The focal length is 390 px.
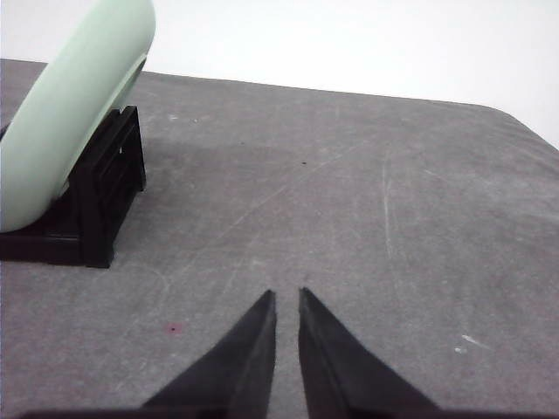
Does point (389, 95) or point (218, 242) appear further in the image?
point (389, 95)

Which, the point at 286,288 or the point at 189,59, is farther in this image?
the point at 189,59

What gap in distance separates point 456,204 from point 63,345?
1.197 ft

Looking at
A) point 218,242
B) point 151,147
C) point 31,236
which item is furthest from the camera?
point 151,147

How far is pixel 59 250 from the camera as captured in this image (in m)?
0.275

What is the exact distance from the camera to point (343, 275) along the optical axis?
0.304 m

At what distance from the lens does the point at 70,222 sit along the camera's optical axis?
0.276 m

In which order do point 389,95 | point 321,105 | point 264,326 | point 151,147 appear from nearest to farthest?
point 264,326 → point 151,147 → point 321,105 → point 389,95

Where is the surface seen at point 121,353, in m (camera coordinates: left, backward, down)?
(0.096, -0.230, 0.084)

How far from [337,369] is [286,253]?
241mm

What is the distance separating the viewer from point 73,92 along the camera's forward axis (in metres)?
0.202

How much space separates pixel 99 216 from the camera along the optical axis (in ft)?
0.861

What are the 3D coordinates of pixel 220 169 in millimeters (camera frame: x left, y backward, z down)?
(71, -421, -41)

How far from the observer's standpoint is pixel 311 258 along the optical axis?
316 millimetres

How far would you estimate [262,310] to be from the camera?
0.108 metres

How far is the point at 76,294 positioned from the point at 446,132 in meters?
0.525

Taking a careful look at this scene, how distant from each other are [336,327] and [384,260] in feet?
0.776

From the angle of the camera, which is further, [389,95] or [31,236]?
[389,95]

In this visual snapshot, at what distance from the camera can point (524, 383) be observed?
0.242m

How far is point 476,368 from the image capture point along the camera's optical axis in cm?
24.7

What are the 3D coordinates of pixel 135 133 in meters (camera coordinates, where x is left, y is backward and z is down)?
(0.130, -0.341, -0.065)

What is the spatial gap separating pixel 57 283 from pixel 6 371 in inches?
2.65

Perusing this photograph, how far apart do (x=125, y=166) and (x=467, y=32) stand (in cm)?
58.9
